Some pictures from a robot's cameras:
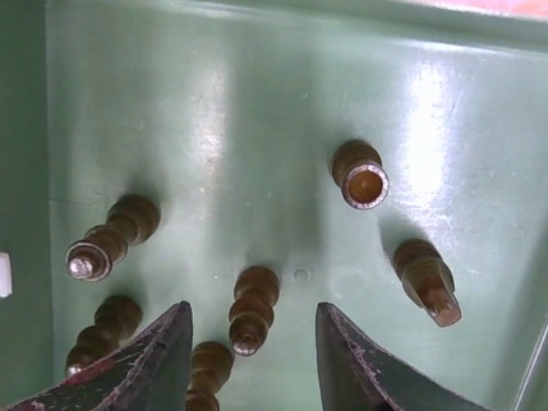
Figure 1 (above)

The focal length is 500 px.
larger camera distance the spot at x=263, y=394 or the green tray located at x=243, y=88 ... the spot at x=263, y=394
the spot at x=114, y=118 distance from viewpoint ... 17 centimetres
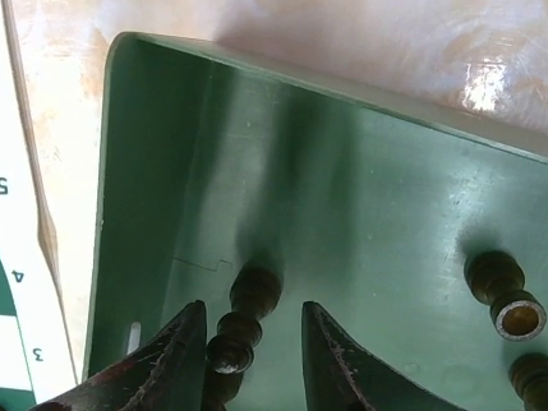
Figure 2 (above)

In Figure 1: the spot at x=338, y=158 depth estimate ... 17 centimetres
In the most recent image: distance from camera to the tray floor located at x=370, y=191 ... 16 centimetres
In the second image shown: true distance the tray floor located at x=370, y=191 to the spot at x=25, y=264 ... 13 centimetres
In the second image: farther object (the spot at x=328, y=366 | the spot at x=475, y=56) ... the spot at x=475, y=56
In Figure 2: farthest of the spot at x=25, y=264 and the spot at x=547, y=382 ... the spot at x=25, y=264
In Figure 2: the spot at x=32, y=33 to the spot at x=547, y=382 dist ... 20 centimetres
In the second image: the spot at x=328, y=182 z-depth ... 16 centimetres
